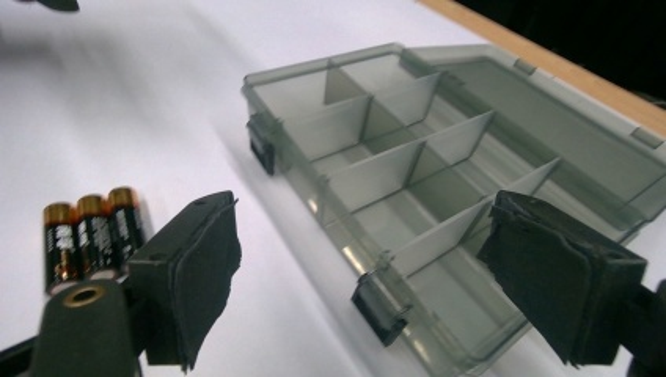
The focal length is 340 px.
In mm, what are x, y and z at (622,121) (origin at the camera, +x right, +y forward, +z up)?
(246, 287, 57)

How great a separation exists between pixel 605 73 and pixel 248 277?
2127 mm

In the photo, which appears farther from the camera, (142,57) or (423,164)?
(142,57)

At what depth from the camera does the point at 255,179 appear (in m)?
0.22

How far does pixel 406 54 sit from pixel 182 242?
0.24 metres

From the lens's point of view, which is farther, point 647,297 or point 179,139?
point 179,139

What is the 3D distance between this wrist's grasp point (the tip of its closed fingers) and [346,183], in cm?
6.4

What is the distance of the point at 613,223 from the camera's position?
17.1cm

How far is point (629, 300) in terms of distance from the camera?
0.208ft

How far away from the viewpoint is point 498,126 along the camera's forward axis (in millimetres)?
217

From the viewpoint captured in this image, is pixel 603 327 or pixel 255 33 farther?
pixel 255 33

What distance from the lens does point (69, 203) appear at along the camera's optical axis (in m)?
0.18

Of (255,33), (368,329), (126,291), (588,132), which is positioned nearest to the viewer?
(126,291)

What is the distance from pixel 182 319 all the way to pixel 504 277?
0.08 meters

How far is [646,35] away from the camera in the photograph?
1.50m

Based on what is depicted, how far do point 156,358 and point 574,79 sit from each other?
1.546 ft

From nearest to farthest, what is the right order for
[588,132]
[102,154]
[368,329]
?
[368,329]
[102,154]
[588,132]

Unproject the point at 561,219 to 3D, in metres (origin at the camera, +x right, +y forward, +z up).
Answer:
(0.053, 0.078, -0.007)

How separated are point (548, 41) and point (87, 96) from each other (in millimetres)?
1958

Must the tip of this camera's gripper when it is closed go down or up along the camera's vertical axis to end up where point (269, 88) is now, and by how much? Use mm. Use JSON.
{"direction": "up", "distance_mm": 73}

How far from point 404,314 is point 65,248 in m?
0.16

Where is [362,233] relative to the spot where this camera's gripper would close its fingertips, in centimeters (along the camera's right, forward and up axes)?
(0.4, 3.6, -1.3)

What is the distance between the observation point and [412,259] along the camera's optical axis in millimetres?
159

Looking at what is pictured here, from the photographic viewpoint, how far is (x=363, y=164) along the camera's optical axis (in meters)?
0.17

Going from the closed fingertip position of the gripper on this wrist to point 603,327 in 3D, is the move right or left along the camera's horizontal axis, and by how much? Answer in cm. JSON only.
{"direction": "right", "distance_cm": 4.3}

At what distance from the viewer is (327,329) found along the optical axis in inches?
6.33

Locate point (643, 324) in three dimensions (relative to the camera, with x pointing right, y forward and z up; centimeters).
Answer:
(5.4, 5.9, -2.4)
